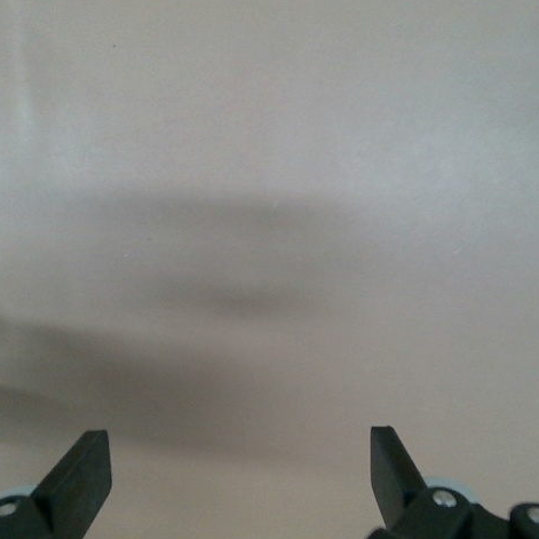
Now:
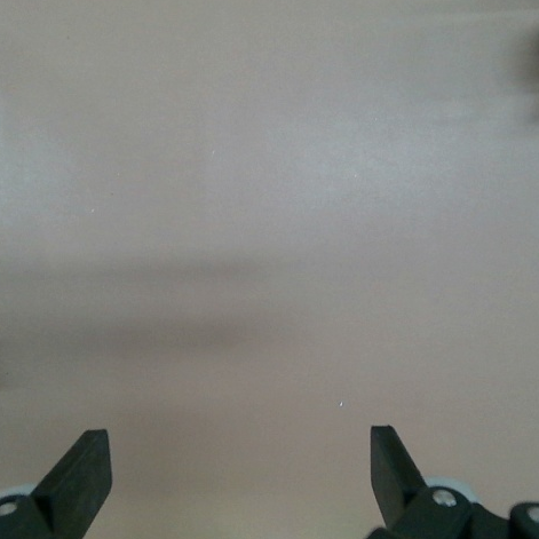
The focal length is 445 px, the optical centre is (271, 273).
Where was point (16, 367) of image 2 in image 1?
[33, 416]
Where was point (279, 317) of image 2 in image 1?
[337, 406]
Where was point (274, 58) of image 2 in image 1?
[366, 84]
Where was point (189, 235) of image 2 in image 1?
[236, 295]
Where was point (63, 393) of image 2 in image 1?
hidden
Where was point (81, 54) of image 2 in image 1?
[125, 64]
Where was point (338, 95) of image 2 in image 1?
[447, 139]
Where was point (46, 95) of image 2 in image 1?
[80, 112]
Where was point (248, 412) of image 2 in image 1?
[288, 506]
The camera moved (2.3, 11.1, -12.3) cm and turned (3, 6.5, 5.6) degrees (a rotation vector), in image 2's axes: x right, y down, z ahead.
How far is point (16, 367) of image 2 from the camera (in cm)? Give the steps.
In image 1: (33, 416)
Lens distortion: small
Corrected for the turn = (33, 416) rotated by (-3, -6.5, -5.6) degrees = (-24, 481)
Parallax in y = 481 - 367 = 114 px
Pixels from centre = 481 - 273 = 208 px
Depth = (focal length × move down - pixels from centre × move ahead) / parallax = (445 × 11.1 - 208 × (-12.3)) / 114 = (4939.5 - (-2558.4)) / 114 = 7497.9 / 114 = 65.8 cm
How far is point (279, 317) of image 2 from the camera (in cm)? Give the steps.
In image 1: (337, 406)
Lens distortion: small
Corrected for the turn = (337, 406) rotated by (-3, -6.5, -5.6) degrees = (301, 425)
Parallax in y = 425 - 317 = 108 px
Pixels from centre = 425 - 273 = 152 px
Depth = (focal length × move down - pixels from centre × move ahead) / parallax = (445 × 11.1 - 152 × (-12.3)) / 108 = (4939.5 - (-1869.6)) / 108 = 6809.1 / 108 = 63.0 cm
